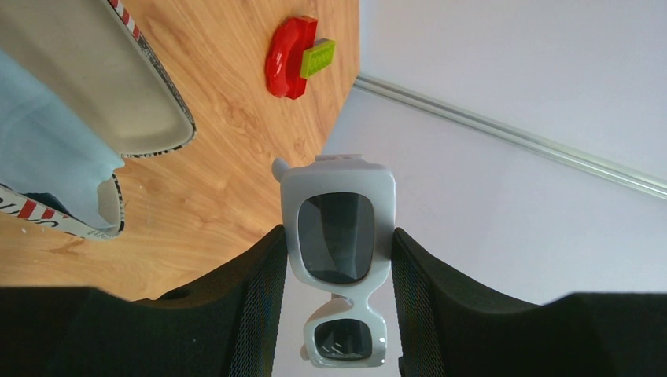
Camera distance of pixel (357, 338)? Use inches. 7.1 inches
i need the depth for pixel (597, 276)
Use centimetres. 72.1 centimetres
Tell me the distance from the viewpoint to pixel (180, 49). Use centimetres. 25.1 centimetres
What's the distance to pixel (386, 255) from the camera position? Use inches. 5.7 inches
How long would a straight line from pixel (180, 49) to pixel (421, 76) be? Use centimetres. 60.7 centimetres
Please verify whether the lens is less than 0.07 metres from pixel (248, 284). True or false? false
